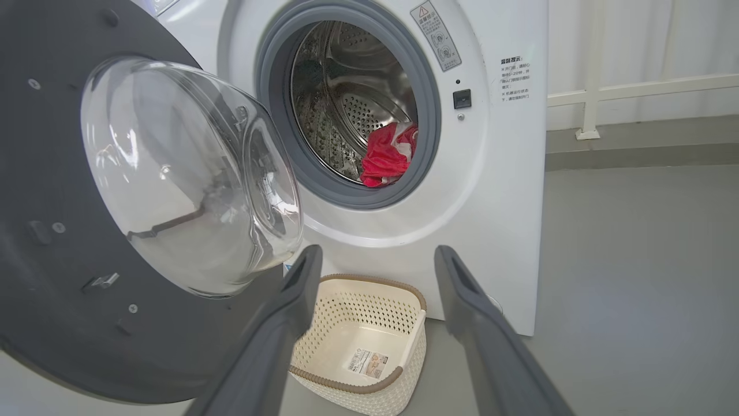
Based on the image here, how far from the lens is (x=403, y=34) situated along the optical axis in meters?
0.332

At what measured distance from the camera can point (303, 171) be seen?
20.91 inches

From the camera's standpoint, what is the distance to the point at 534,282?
423 mm

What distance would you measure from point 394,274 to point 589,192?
72.4 centimetres

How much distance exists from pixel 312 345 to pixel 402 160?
0.420m

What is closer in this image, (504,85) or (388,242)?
(504,85)

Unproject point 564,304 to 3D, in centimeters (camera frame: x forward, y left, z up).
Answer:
(54.5, -39.0, -19.1)

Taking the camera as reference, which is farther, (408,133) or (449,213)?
(408,133)

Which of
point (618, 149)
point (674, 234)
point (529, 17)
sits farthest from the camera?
point (618, 149)

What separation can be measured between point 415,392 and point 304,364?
225mm

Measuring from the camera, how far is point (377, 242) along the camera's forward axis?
0.535 meters

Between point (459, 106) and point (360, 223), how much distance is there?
276mm

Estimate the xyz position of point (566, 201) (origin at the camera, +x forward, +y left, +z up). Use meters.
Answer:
(0.837, -0.601, 0.017)

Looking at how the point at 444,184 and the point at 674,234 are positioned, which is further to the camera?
the point at 674,234

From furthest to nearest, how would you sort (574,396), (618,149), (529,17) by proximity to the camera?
(618,149)
(574,396)
(529,17)

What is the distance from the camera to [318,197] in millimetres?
546

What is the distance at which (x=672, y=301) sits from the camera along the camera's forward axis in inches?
19.13

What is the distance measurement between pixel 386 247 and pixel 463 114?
26.6 cm

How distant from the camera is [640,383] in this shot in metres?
0.395

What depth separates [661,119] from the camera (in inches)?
37.05

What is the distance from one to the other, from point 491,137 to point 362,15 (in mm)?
212

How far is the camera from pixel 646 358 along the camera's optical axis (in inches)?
16.58

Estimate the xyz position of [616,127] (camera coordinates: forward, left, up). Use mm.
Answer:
(997, -913, 290)
